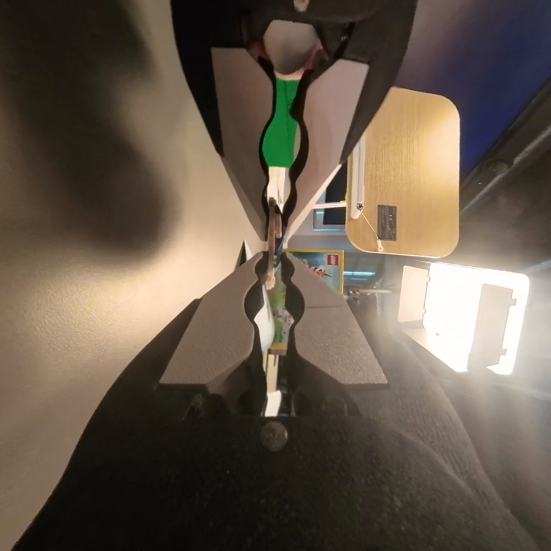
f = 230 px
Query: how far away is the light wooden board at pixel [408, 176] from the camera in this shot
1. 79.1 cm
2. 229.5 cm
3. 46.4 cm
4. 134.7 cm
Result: 3. 46.4 cm
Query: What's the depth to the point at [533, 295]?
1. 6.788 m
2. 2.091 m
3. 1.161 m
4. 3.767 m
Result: 2. 2.091 m
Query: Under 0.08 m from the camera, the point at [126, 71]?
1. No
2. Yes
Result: 1. No
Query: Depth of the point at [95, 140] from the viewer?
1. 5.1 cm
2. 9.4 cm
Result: 2. 9.4 cm
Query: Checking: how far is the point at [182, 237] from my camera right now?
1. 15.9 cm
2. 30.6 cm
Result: 1. 15.9 cm
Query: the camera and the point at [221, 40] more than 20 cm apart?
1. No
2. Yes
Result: 1. No
